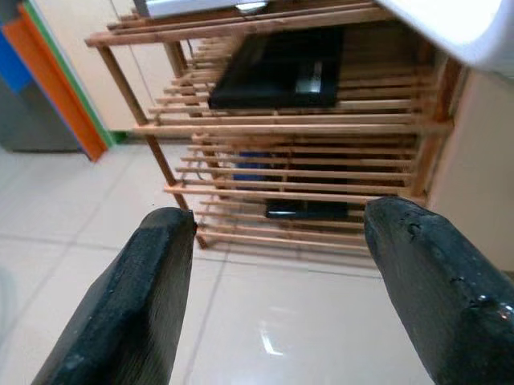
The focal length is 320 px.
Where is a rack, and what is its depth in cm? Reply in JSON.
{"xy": [411, 99], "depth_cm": 58.0}
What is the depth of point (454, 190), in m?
0.558
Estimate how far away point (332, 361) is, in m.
0.726
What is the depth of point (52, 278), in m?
1.018
